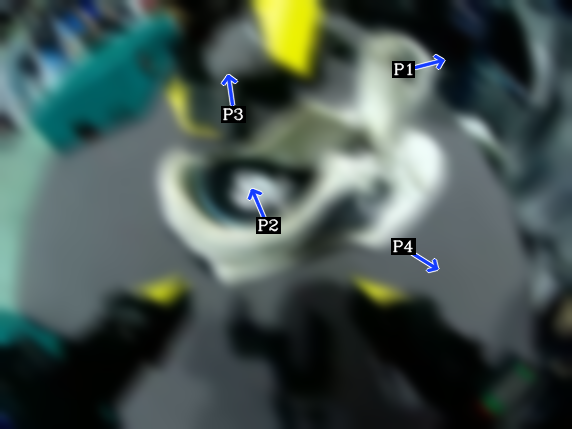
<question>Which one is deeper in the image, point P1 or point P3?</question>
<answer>point P1</answer>
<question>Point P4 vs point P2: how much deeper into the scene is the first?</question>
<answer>roughly 3.9 centimetres</answer>
